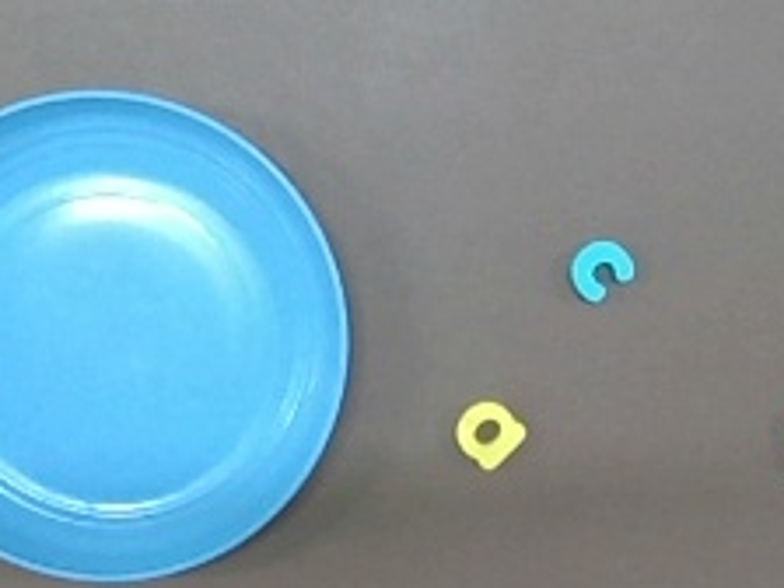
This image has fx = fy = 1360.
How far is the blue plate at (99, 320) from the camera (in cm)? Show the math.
Physical size ~ 19.7 cm
Edge pixels: (103, 92), (103, 579)
Size in the image = 579 - 92 = 487 px
Depth = focal length * physical size / size in the image = 1360 * 19.7 / 487 = 55.0 cm
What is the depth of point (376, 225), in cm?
55.7
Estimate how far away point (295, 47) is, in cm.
54.7
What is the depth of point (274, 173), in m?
0.530
